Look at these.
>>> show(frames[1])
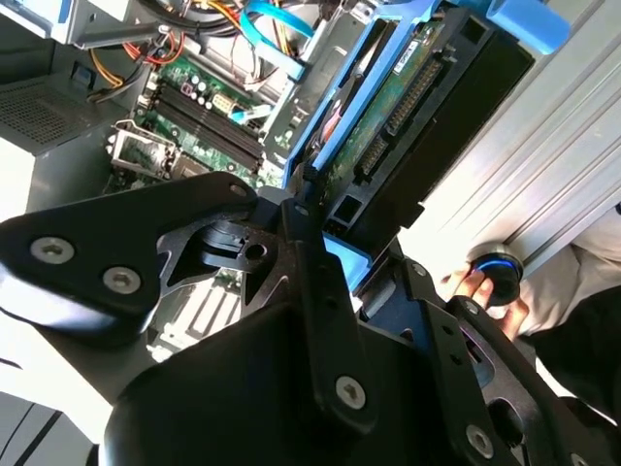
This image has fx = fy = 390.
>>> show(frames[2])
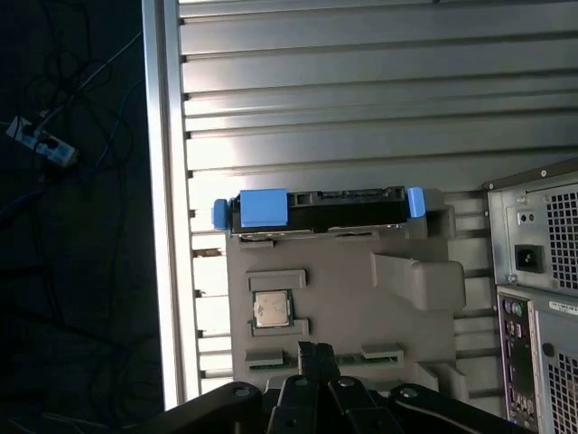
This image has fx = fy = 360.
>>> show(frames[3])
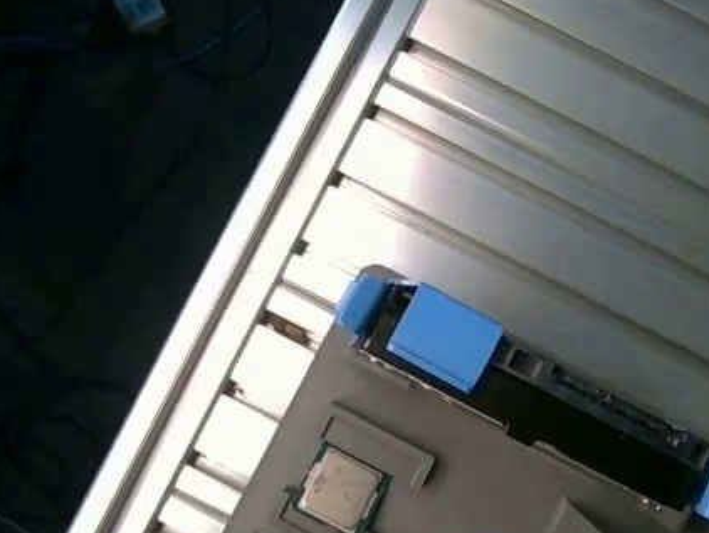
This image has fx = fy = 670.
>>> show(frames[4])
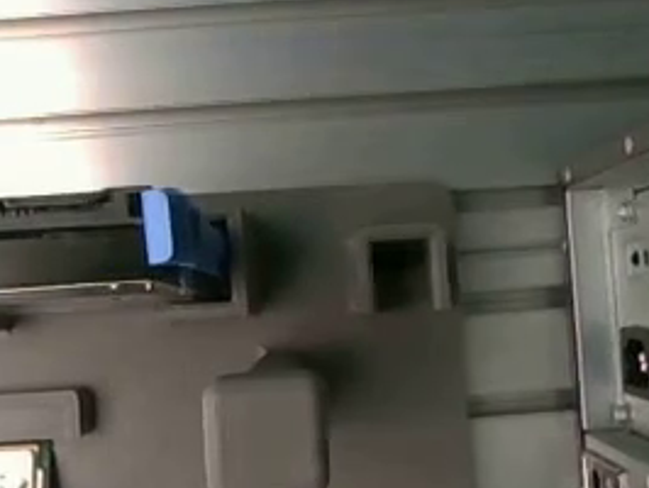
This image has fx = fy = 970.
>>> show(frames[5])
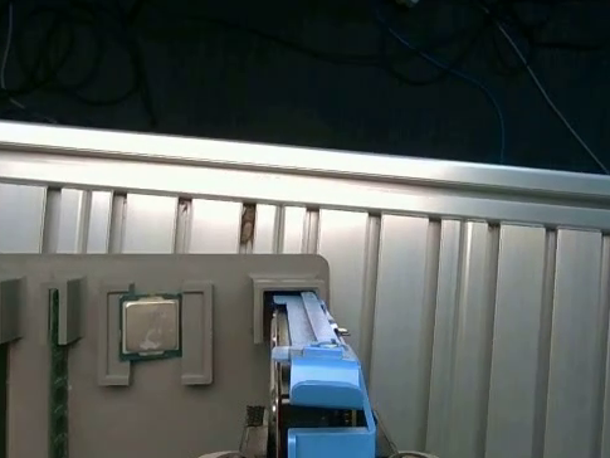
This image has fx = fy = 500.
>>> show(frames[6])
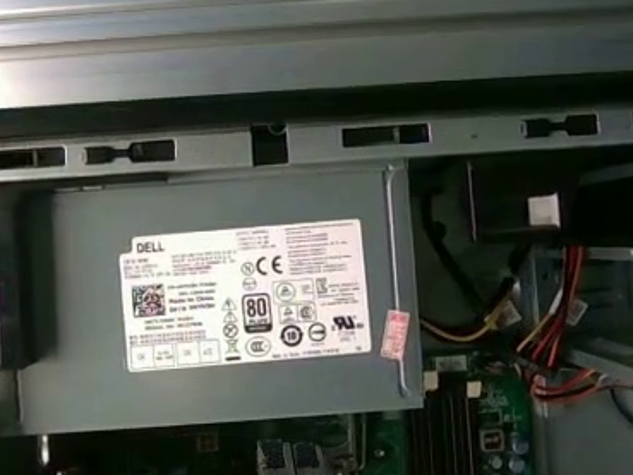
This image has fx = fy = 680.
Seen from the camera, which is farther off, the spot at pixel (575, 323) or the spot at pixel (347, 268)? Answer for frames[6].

spot at pixel (575, 323)

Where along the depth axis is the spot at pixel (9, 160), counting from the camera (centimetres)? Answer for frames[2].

116.1

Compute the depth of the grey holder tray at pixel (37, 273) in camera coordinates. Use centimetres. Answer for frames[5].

28.8

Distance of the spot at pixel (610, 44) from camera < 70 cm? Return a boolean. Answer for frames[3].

true

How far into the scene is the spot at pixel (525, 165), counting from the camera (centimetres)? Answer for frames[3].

34.3

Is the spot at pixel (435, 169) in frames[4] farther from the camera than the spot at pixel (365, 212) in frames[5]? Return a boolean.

true

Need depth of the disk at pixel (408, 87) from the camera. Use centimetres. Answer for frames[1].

10.9

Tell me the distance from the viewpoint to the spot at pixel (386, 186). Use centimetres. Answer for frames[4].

37.3

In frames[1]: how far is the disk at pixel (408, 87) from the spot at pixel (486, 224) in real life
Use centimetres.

40.3

